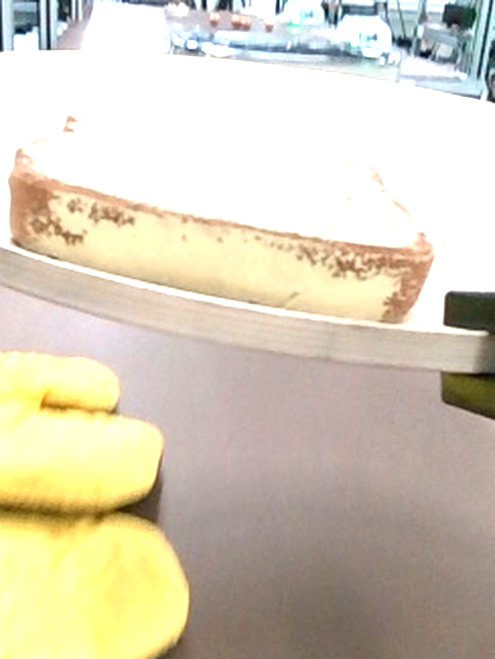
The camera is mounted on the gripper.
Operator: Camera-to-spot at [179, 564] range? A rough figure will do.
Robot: 367 millimetres
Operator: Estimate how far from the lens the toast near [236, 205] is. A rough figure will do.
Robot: 185 millimetres
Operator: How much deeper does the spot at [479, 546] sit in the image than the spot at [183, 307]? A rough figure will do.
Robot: 254 millimetres
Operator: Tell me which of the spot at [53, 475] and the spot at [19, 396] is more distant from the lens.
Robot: The spot at [19, 396]
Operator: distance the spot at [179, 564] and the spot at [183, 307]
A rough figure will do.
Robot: 253 millimetres
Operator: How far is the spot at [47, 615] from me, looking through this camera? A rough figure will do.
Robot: 312 millimetres
